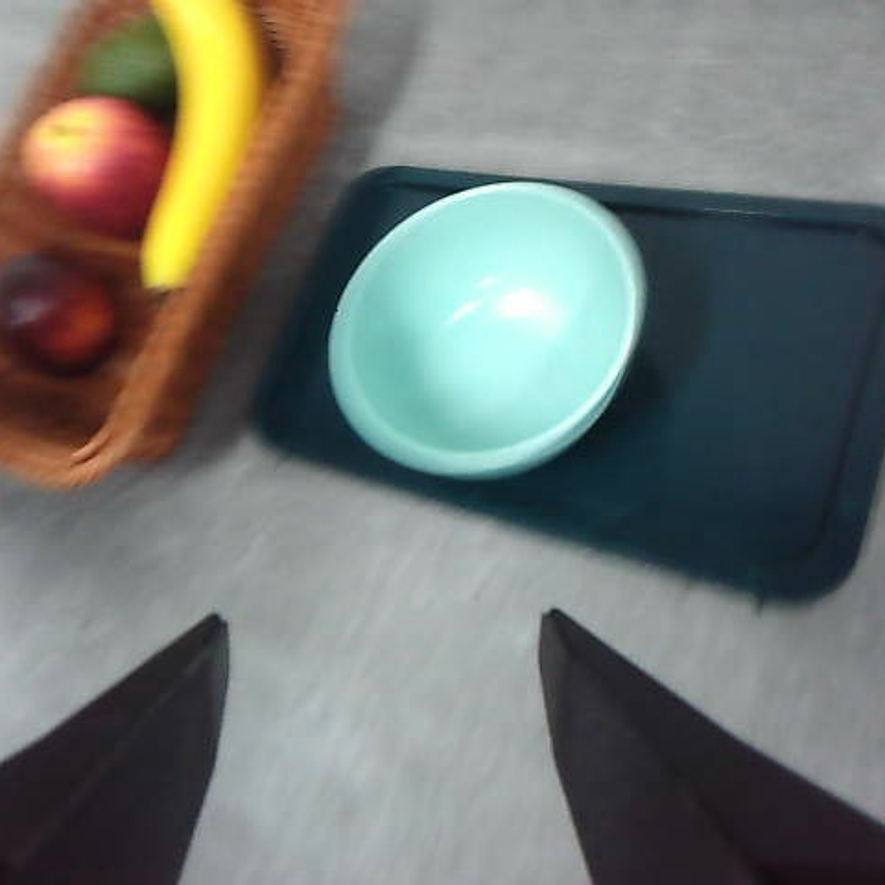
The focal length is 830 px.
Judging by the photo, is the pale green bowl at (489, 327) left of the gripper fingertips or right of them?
Right.
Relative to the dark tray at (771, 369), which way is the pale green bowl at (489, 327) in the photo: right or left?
Left.
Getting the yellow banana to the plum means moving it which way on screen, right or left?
Left.
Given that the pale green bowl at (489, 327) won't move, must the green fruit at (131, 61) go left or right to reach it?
Right.
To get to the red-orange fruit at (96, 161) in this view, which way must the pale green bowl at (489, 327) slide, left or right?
Left.
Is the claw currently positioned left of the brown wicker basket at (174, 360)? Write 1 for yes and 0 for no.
0
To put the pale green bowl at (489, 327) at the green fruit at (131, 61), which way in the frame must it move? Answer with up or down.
Up.
